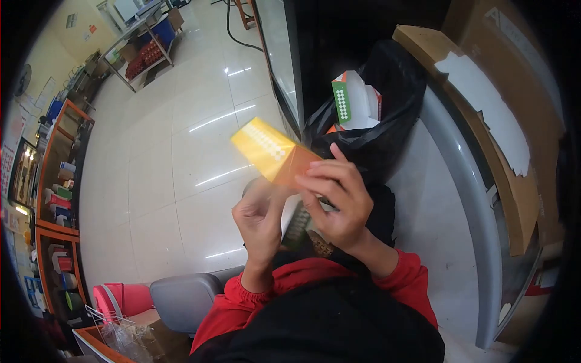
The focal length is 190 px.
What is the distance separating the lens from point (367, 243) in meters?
0.241

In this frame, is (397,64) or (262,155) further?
(397,64)

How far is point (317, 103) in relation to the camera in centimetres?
55.0

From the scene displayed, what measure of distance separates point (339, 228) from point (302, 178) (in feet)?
0.224

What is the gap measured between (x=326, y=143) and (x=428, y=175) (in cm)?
27.6

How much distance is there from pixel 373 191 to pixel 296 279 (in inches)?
15.40

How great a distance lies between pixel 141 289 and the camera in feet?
2.476

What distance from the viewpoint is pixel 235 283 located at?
306 millimetres

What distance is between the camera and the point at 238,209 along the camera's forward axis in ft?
0.684

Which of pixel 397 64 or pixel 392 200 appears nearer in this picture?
pixel 397 64

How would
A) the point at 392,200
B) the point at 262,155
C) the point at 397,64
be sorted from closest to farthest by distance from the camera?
1. the point at 262,155
2. the point at 397,64
3. the point at 392,200

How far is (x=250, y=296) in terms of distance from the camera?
27.9 centimetres

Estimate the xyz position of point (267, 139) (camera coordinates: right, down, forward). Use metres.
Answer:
(-0.022, -0.047, 0.210)

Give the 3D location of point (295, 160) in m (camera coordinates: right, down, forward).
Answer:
(0.010, -0.021, 0.202)

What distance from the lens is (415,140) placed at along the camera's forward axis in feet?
1.239

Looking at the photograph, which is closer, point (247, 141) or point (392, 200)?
point (247, 141)

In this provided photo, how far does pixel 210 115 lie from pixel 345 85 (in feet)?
4.342

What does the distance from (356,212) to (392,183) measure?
0.486m

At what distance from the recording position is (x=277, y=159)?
0.647ft

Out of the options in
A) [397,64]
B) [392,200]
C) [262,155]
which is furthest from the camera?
[392,200]

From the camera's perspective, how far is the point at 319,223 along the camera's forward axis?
207 millimetres

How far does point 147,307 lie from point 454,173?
1.583 metres

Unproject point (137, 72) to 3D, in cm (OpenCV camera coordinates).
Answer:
(-179.8, -129.6, 142.1)
